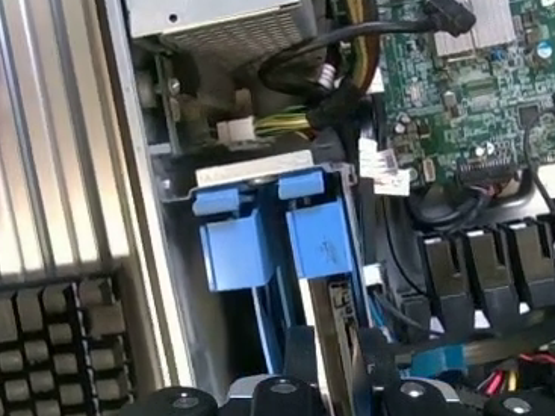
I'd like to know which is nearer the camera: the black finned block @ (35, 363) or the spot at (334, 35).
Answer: spot at (334, 35)
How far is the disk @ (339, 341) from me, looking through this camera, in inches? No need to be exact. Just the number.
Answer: 9
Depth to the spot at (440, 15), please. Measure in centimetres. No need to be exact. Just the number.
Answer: 28
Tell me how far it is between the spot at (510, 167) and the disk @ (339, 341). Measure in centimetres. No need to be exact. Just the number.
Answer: 17
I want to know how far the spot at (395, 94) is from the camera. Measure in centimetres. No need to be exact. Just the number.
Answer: 35
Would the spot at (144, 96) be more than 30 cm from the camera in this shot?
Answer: nope
